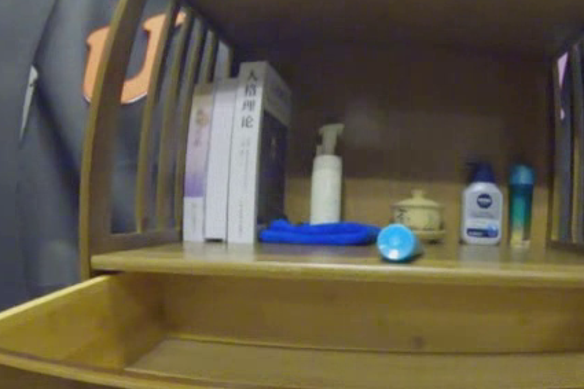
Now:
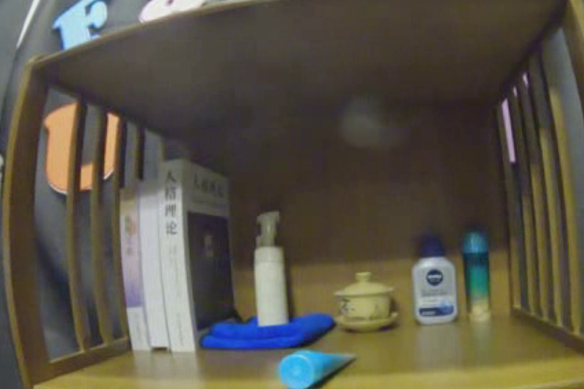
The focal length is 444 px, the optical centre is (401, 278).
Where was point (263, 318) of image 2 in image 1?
[317, 220]
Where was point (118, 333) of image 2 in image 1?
[173, 221]
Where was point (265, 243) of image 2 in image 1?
[326, 152]
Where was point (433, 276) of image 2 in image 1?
[483, 200]
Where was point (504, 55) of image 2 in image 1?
[575, 16]
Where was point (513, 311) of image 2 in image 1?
[550, 243]
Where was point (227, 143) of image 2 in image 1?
[296, 61]
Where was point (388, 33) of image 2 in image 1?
out of view
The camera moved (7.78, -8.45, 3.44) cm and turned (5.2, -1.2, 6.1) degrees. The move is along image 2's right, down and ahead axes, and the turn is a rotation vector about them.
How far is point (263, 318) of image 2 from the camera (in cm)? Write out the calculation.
In image 1: (317, 220)
Lens distortion: too large to triangulate
Estimated depth ~ 60.2 cm
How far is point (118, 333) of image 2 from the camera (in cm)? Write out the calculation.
In image 1: (173, 221)
Lens distortion: too large to triangulate
Estimated depth ~ 49.6 cm
